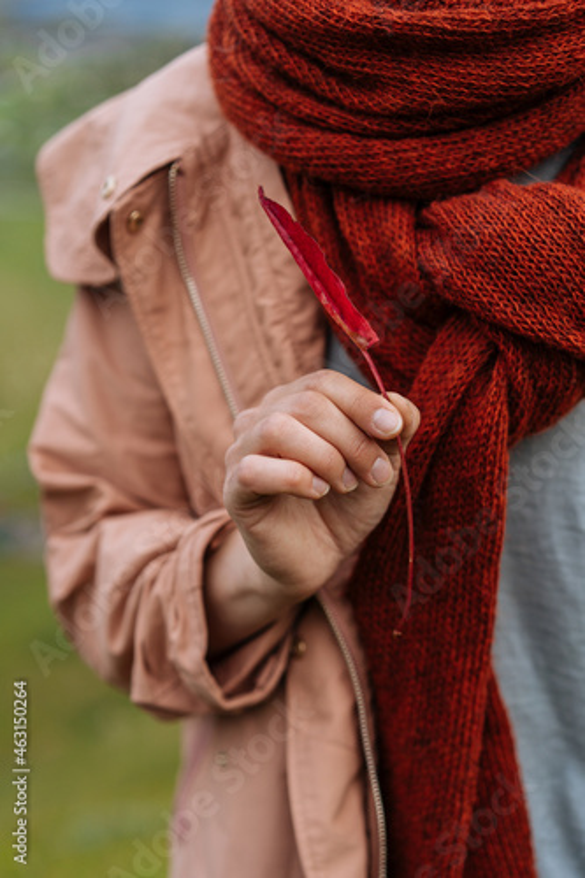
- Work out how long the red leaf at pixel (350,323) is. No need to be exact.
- Maybe 28 centimetres.
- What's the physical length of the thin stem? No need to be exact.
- It's 18 centimetres long.
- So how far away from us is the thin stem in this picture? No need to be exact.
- Estimated at 99 centimetres.
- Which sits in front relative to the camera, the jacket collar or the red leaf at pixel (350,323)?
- Looks like the red leaf.
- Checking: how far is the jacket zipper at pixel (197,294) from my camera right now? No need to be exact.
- 114 centimetres or so.
